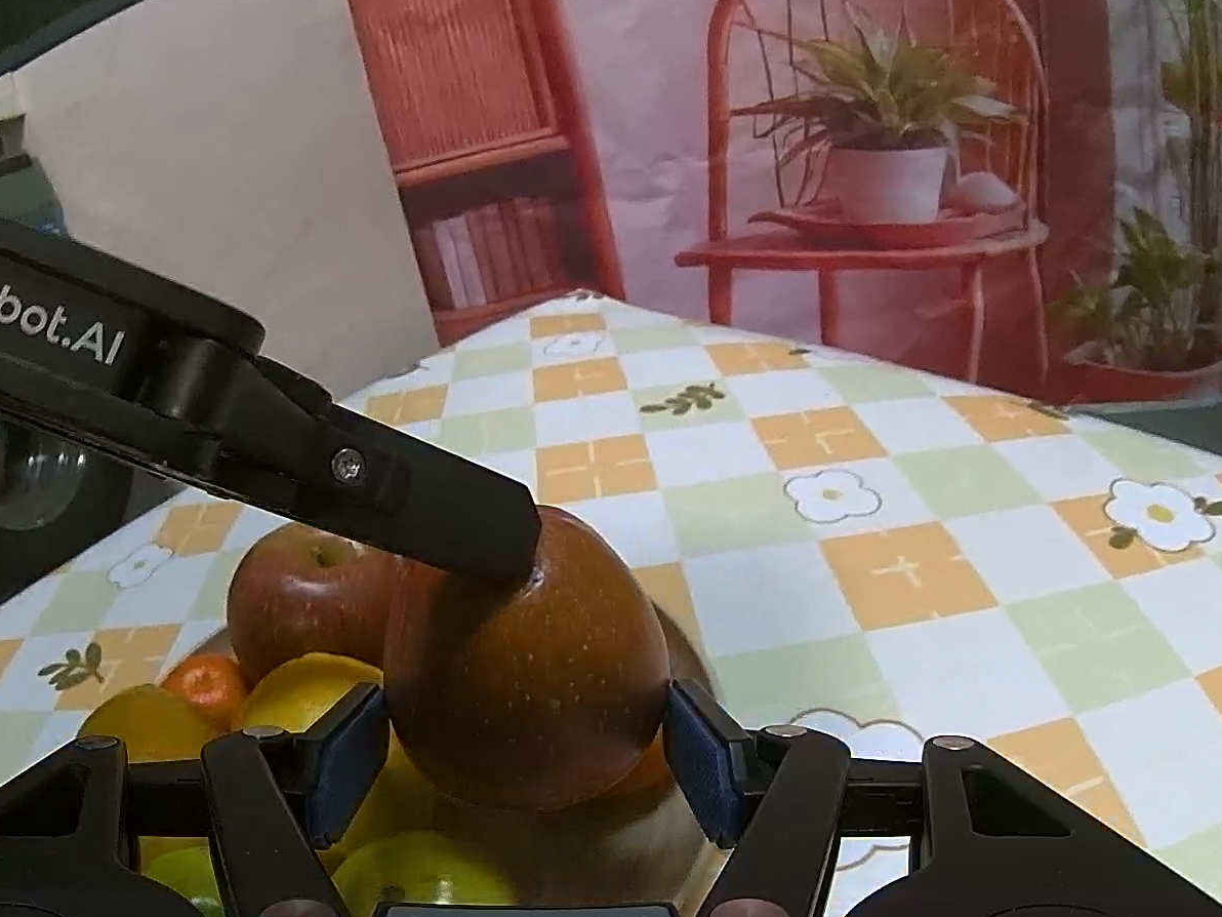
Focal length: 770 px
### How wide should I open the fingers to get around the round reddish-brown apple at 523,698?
Around 0.051 m.

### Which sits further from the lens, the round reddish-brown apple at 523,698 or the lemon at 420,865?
The lemon.

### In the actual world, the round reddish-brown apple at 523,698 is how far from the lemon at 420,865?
Around 0.057 m.

